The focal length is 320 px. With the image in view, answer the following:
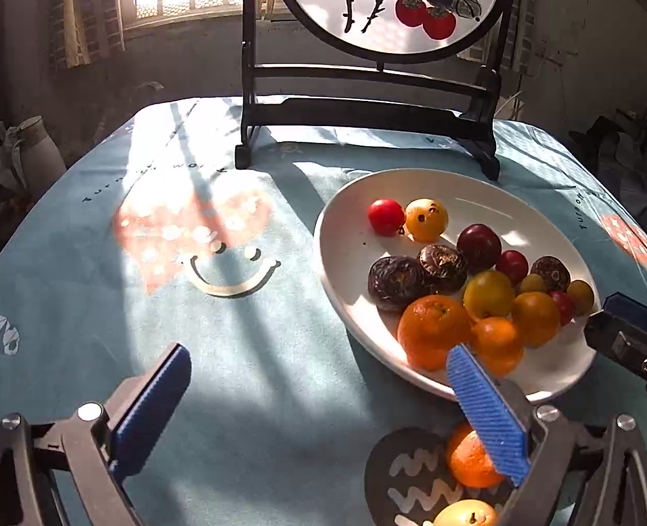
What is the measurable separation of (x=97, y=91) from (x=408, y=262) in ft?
3.970

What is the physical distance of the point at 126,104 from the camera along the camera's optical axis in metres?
0.772

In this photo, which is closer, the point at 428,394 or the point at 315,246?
the point at 428,394

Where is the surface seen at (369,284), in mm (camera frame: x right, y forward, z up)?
(32, 225, -15)

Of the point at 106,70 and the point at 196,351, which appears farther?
the point at 106,70

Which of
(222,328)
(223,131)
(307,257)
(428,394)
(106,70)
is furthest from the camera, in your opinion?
(106,70)

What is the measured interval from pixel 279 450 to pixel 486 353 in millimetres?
133

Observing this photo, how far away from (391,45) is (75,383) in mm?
480

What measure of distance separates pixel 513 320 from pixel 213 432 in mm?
215

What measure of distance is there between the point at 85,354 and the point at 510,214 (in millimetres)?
409

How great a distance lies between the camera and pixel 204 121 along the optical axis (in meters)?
0.463

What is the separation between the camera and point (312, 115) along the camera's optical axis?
1.335 feet

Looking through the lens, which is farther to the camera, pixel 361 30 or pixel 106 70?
pixel 106 70

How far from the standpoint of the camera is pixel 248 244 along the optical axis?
0.883ft

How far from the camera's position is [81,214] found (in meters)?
0.264

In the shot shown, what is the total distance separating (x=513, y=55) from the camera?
714 mm

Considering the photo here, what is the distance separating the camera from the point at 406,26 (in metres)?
0.320

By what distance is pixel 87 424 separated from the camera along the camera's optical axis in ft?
0.190

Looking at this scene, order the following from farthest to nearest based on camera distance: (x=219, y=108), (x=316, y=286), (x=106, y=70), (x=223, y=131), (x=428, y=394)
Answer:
1. (x=106, y=70)
2. (x=219, y=108)
3. (x=223, y=131)
4. (x=316, y=286)
5. (x=428, y=394)

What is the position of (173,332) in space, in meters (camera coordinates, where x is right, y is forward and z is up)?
(-0.103, 0.202, -0.048)

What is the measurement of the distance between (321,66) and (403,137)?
7.04 inches

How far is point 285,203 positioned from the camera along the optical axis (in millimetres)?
310

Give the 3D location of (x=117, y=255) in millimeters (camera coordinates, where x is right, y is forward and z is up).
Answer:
(-177, 238, 6)
